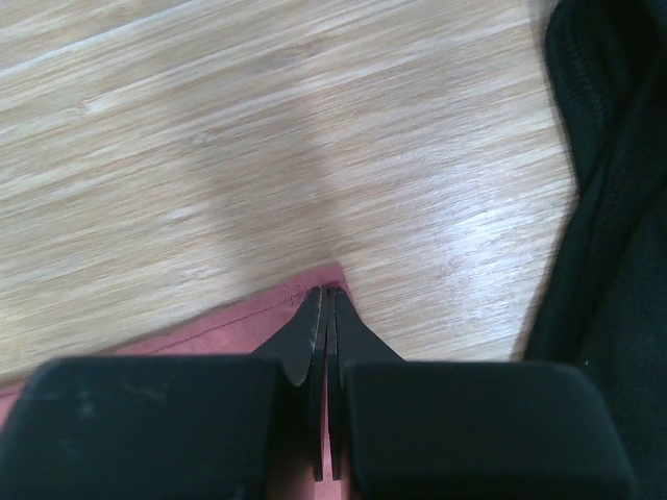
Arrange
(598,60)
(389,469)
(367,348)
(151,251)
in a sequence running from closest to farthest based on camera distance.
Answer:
(389,469)
(367,348)
(598,60)
(151,251)

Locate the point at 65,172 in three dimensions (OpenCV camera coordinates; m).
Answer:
(-0.098, -0.028, 0.147)

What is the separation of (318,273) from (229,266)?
3.3 cm

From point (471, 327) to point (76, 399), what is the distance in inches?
5.71

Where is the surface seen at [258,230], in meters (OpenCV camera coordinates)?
(-0.028, -0.007, 0.150)

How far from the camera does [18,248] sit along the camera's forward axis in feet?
0.51

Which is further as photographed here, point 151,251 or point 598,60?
point 151,251

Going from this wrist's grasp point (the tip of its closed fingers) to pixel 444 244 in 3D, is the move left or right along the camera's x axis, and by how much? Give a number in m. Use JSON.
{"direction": "right", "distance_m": 0.043}

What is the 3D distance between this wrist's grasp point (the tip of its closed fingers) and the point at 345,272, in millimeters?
12

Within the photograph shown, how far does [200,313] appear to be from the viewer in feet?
0.52

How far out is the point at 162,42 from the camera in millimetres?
135

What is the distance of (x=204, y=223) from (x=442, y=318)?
0.10 m

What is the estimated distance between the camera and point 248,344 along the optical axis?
0.16 meters

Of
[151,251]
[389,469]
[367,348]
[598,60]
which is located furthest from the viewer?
[151,251]

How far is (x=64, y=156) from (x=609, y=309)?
193mm

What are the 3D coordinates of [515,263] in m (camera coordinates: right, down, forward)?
(0.066, 0.005, 0.150)

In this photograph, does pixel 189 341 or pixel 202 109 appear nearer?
pixel 202 109

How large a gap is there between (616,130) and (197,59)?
13.8cm

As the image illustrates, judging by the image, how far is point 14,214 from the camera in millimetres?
151

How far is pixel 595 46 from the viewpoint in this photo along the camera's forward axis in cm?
12.5

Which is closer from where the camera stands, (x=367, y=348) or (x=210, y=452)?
(x=210, y=452)

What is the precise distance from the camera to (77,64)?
138mm

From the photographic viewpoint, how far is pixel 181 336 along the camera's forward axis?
161 millimetres

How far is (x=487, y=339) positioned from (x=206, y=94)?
0.448ft

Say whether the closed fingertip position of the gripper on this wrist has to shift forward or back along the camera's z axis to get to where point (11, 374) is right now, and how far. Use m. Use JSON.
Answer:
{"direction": "forward", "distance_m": 0.019}

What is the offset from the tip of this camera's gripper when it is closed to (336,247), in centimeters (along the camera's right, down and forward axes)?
(0.3, -1.9, 0.1)

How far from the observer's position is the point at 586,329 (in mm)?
136
